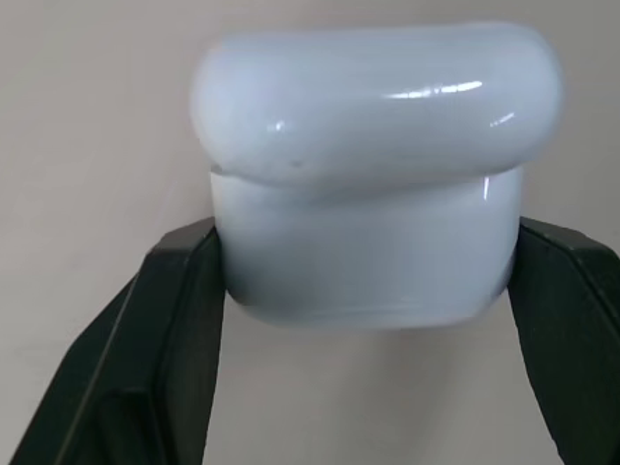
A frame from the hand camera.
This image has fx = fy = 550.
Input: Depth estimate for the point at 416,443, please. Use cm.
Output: 10.0
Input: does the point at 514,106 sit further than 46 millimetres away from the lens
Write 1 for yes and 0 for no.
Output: 1
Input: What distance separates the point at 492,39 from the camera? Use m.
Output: 0.071
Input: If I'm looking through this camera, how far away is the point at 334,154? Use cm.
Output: 6.9
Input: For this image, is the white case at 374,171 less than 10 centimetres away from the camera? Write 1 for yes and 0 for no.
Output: 1
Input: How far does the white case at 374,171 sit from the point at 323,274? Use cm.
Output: 2.0
